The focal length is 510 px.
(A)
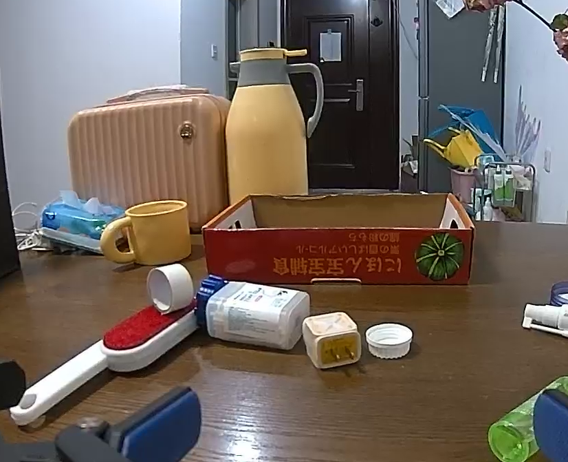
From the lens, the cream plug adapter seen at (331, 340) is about 419 mm away.
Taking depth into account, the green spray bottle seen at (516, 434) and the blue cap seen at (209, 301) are 302 mm apart.
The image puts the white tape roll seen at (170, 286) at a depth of 473 mm.
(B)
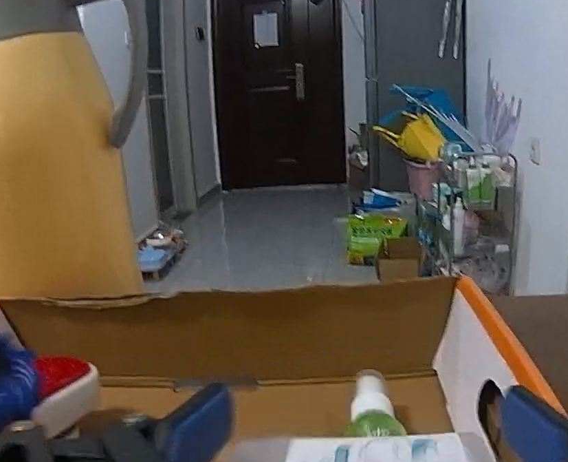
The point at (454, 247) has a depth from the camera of 1865 mm.
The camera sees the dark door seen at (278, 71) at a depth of 4481 mm.
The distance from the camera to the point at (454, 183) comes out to 1811 mm.
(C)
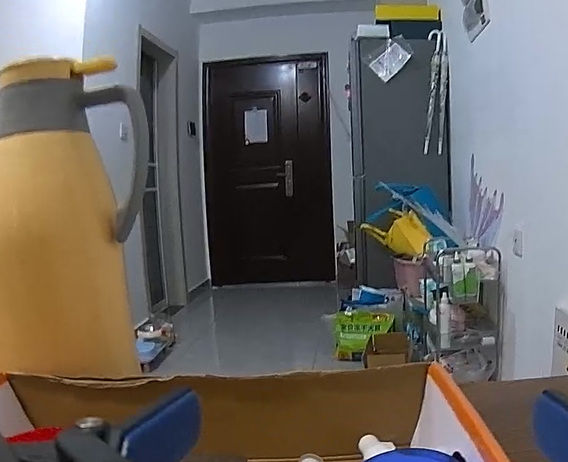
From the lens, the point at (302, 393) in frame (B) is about 312 mm away.
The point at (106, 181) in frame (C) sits 413 mm from the camera.
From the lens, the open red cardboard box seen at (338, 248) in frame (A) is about 602 mm away.
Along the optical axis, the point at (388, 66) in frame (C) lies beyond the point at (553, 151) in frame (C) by 1521 mm.
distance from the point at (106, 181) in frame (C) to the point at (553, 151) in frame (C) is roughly 1271 mm
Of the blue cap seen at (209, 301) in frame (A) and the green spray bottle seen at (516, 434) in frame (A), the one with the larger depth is the blue cap.
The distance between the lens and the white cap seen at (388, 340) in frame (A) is 437 mm.
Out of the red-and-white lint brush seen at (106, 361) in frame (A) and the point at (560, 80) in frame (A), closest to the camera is the red-and-white lint brush seen at (106, 361) in frame (A).
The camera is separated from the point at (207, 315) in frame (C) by 3932 mm.
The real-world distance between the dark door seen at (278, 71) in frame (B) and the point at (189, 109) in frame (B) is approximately 935 mm.
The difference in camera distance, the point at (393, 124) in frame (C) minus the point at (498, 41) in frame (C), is 1115 mm.
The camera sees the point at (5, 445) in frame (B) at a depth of 78 mm.
